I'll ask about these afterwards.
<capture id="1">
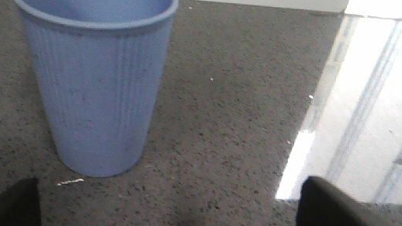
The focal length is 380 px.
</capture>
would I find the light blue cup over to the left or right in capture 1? Left.
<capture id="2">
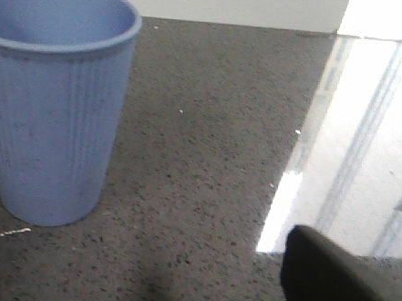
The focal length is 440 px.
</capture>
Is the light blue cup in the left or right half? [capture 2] Left.
